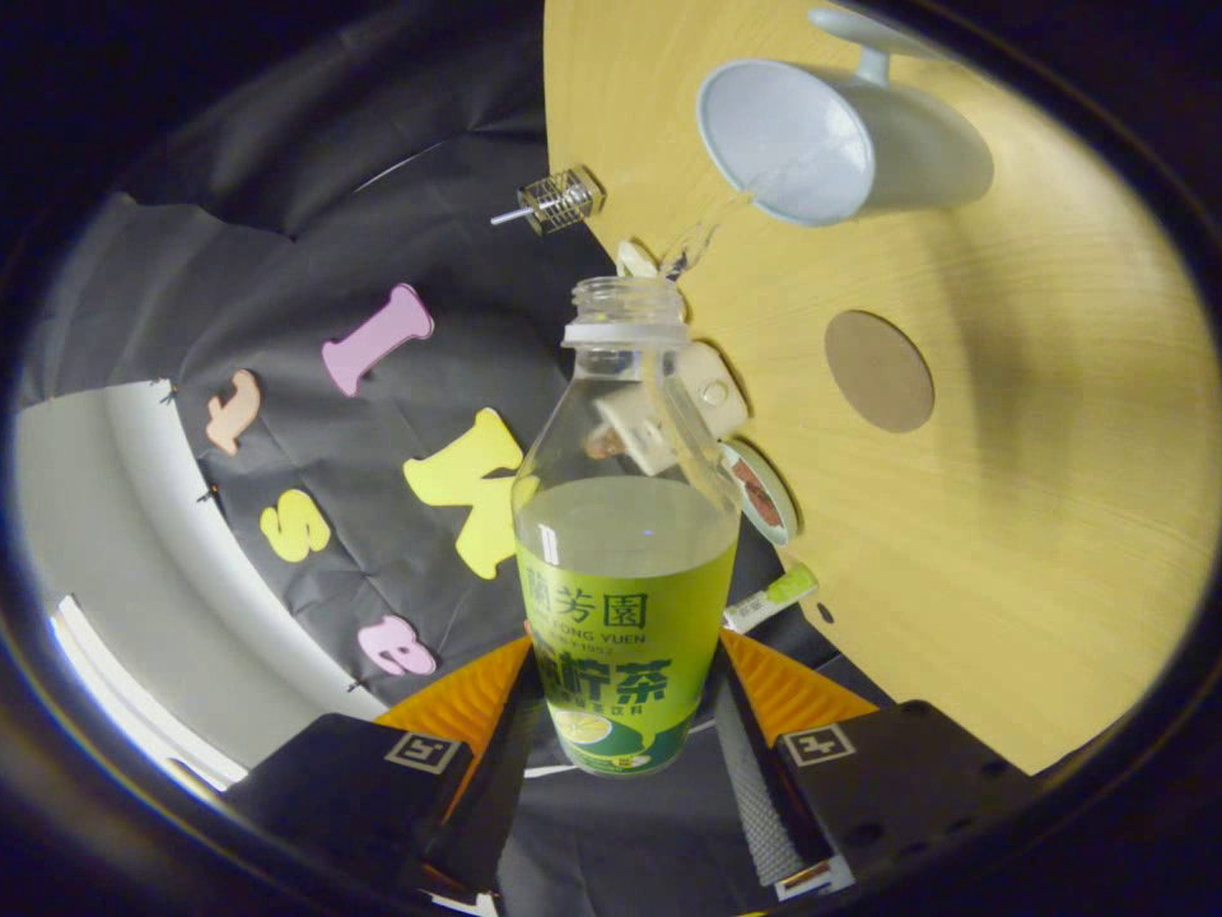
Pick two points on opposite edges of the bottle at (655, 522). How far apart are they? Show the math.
Actual size ≈ 5.6 cm
Edges: (516, 537), (739, 513)
Apparent size = √((739 - 516)² + (537 - 513)²) = 224 px
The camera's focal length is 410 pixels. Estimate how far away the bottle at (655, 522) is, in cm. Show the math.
Distance = focal length × actual size / apparent size = 410 × 5.6 / 224 = 10.2 cm
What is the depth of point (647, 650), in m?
0.097
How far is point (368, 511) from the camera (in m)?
0.869
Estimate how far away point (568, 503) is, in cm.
9.4
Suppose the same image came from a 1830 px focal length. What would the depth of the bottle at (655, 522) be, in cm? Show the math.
Distance = focal length × actual size / apparent size = 1830 × 5.6 / 224 = 45.8 cm
